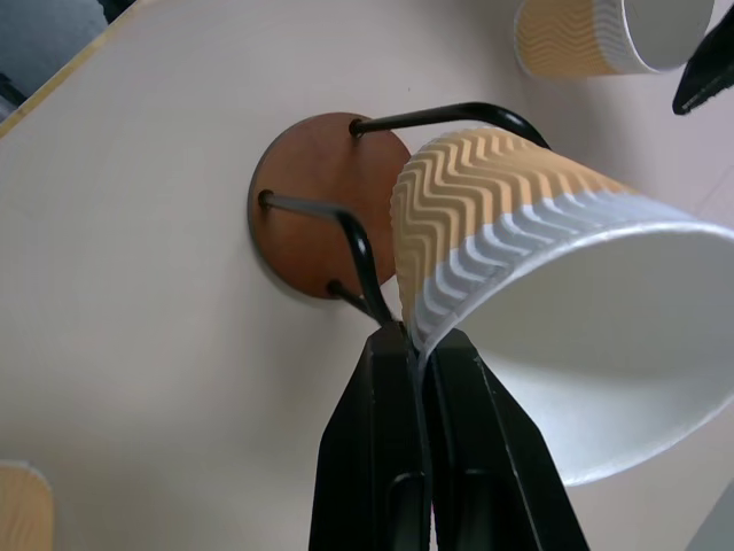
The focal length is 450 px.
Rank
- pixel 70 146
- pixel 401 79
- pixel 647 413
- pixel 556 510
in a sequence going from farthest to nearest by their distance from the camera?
pixel 401 79, pixel 70 146, pixel 647 413, pixel 556 510

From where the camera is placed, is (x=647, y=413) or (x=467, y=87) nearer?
(x=647, y=413)

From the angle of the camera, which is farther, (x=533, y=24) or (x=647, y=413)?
(x=533, y=24)

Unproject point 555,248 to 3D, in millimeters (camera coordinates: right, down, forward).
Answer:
(28, -4, 66)

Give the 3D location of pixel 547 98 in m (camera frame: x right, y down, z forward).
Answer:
(0.131, -0.125, 0.320)

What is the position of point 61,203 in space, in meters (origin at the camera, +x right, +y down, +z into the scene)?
(-0.141, -0.033, 0.211)

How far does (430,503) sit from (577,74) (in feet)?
0.956

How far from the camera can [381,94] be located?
277 mm

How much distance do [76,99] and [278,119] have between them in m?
0.096

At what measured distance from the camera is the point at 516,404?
0.067 meters

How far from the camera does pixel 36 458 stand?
0.751 feet

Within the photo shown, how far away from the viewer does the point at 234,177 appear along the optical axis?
247mm

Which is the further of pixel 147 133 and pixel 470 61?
pixel 470 61

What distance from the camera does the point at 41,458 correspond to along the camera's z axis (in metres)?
0.230

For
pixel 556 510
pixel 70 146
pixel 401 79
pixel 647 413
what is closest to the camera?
pixel 556 510

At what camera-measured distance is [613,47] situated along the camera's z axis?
9.13 inches

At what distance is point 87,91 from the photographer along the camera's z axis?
0.207 metres

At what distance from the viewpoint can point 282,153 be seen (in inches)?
9.56

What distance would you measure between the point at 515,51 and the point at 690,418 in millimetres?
274

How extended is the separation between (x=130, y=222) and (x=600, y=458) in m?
0.221

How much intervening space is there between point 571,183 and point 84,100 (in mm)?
218

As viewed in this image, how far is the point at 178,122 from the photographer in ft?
0.747

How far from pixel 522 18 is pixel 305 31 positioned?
5.40 inches
